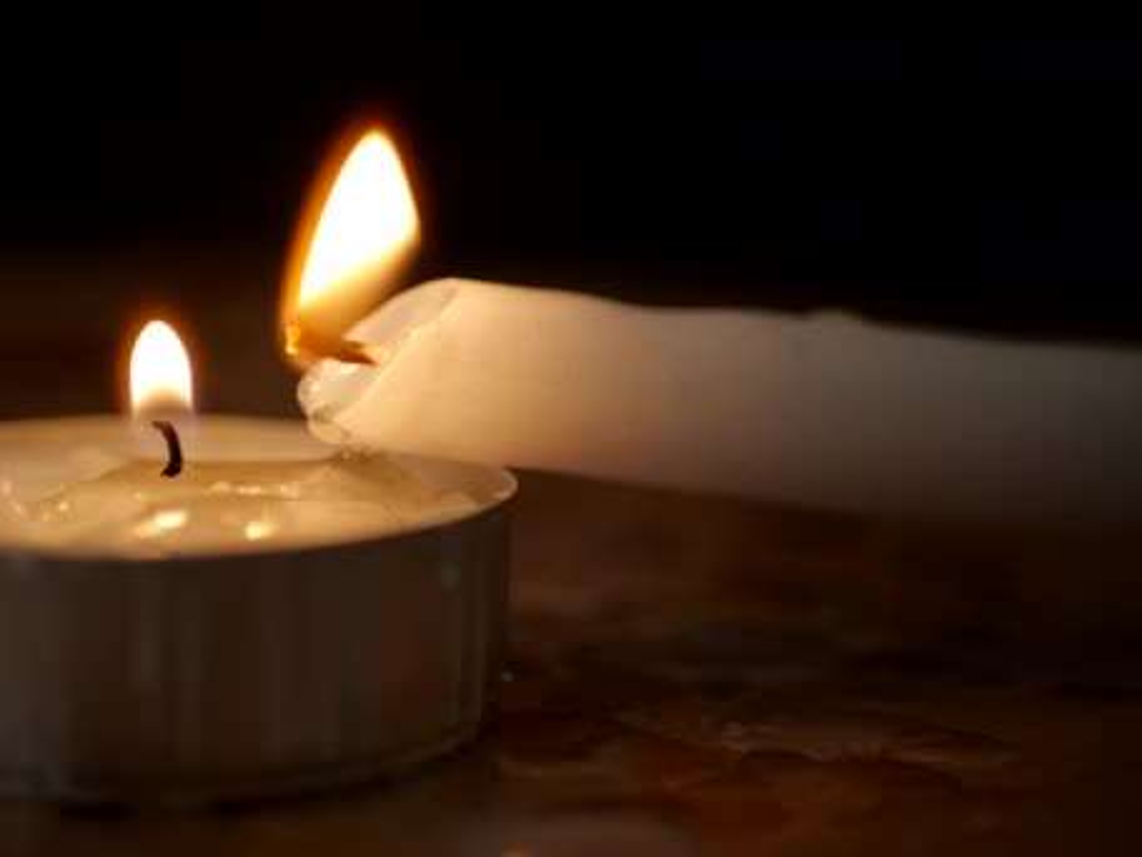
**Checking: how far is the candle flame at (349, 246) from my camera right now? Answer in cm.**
17.9 centimeters

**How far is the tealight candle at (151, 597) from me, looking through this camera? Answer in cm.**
15.6 centimeters

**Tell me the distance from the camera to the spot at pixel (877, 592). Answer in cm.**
20.5 centimeters

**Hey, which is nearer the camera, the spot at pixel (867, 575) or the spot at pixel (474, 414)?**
the spot at pixel (474, 414)

